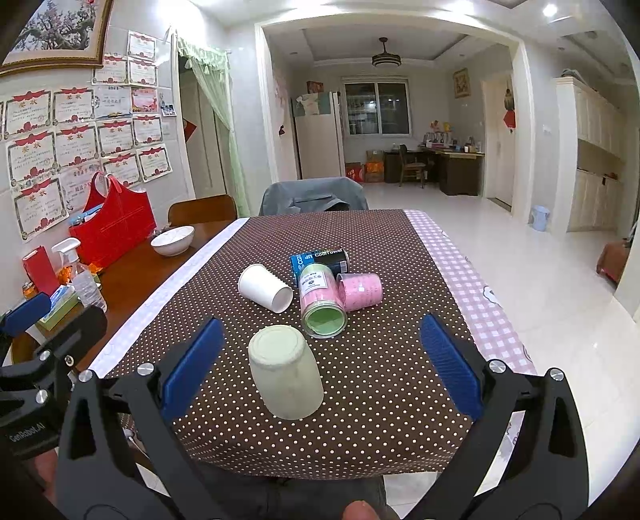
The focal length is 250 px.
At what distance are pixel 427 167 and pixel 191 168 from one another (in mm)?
4054

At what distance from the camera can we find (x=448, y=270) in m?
0.49

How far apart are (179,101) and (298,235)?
1.52 meters

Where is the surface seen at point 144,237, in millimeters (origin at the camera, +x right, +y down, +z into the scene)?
(-808, -50, 918)

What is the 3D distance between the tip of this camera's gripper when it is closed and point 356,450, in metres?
0.19

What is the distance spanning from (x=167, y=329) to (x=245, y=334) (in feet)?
0.58

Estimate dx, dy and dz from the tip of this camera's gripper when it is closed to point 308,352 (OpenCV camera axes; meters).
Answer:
(-0.014, 0.070, 0.108)

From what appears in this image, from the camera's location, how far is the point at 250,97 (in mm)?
2139

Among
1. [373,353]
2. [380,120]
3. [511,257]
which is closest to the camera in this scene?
[373,353]

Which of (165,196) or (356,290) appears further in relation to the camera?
(165,196)

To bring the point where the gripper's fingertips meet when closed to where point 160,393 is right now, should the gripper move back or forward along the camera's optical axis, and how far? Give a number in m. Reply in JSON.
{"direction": "back", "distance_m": 0.070}

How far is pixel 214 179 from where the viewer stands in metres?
2.39

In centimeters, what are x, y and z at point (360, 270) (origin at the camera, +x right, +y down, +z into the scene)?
(8.5, 4.9, 53.9)

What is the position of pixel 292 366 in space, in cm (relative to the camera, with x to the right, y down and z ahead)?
(-2.7, 11.2, 21.4)

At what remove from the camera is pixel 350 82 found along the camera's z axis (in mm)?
4186

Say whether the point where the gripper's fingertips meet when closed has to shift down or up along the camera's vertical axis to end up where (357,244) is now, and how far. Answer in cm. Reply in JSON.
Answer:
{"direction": "up", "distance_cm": 4.5}

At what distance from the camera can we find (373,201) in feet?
11.69

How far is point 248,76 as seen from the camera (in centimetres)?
204.3

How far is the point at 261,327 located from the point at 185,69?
2.31 meters

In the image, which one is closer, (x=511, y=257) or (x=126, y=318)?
(x=126, y=318)

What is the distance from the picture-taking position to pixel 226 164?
236.5 cm

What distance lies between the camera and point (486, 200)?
327.8 cm

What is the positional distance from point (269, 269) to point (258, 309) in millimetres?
153

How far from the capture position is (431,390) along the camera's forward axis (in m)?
0.25

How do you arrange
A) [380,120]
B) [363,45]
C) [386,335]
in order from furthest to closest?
[380,120]
[363,45]
[386,335]

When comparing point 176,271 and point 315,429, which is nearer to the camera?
point 315,429

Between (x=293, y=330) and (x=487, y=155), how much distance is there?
4206 millimetres
